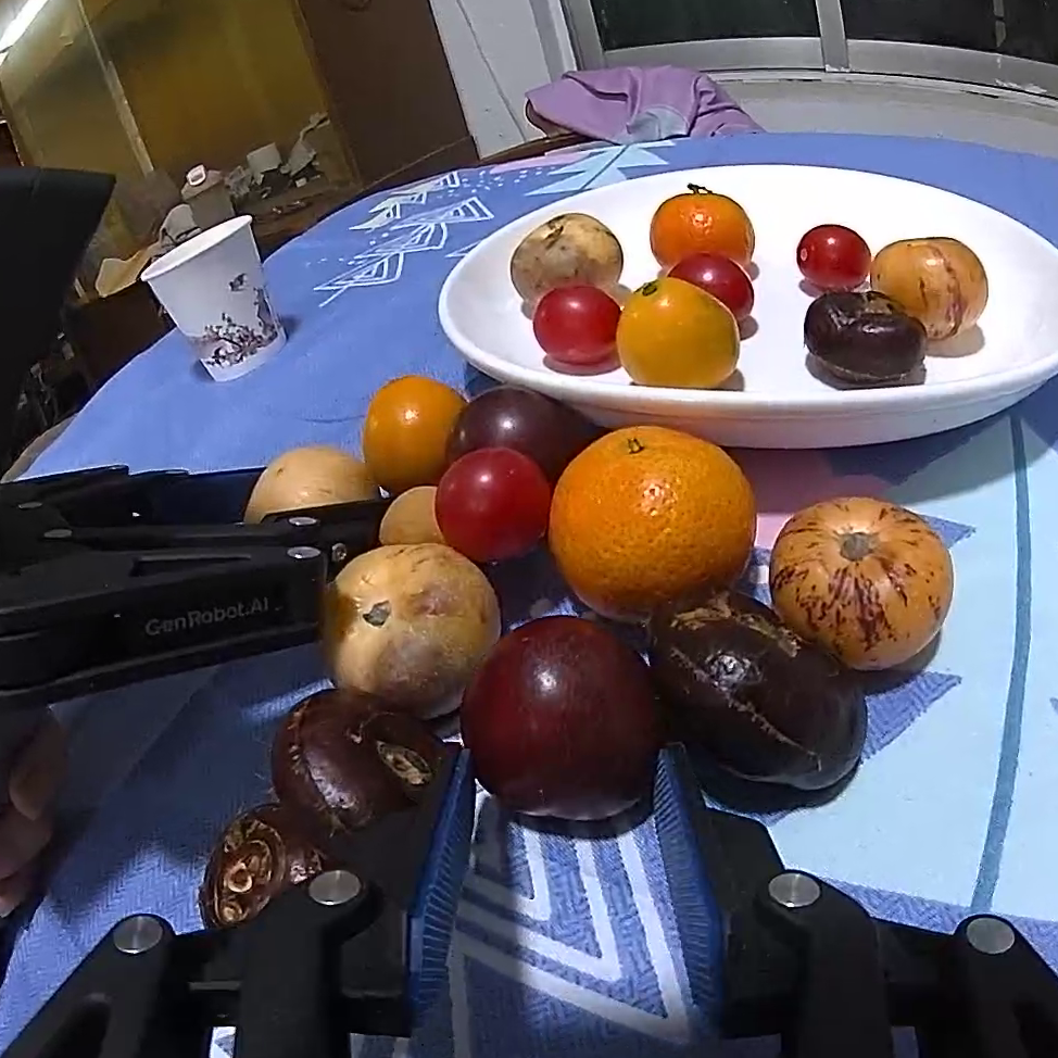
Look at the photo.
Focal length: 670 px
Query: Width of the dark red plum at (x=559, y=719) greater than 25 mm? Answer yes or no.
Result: yes
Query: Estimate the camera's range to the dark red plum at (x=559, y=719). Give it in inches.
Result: That's 4.3 in.
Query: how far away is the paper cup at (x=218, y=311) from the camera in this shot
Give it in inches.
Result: Roughly 12.4 in from the viewpoint.
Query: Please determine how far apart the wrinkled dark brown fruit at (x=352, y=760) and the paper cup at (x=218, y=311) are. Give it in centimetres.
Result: 32.1 cm or so.
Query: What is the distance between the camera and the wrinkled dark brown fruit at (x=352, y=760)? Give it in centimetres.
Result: 10.9 cm from the camera.
